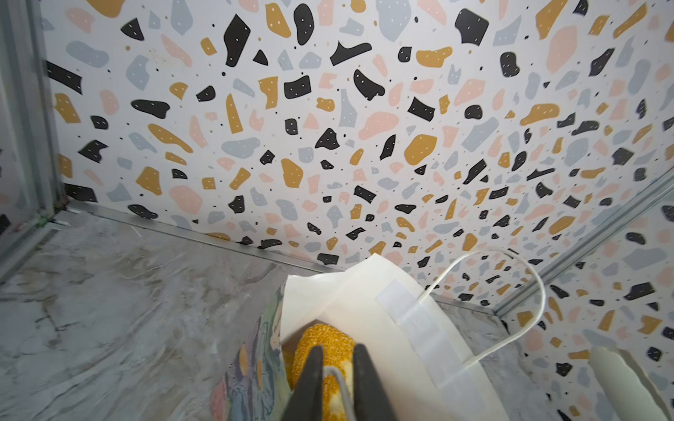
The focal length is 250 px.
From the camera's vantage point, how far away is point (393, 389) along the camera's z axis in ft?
0.876

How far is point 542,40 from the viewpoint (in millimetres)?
421

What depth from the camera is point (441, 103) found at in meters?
0.455

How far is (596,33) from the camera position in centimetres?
42.8

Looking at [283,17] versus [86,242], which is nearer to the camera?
[283,17]

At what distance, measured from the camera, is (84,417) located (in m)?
0.269

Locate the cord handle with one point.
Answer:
(344,390)

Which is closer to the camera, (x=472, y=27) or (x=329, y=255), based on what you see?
(x=472, y=27)

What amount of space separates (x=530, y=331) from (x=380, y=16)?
3.057 ft

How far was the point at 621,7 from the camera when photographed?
412mm

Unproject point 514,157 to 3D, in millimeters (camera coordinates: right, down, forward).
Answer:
(383, -105, 545)

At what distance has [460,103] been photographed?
0.460 m

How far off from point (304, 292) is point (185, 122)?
34.4 centimetres

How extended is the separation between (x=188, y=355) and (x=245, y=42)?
1.387 feet

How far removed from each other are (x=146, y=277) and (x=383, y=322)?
0.383m

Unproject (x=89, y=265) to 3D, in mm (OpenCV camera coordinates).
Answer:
(-376, 79, 379)

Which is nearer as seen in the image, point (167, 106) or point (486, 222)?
point (167, 106)

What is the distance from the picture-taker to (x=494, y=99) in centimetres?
46.5
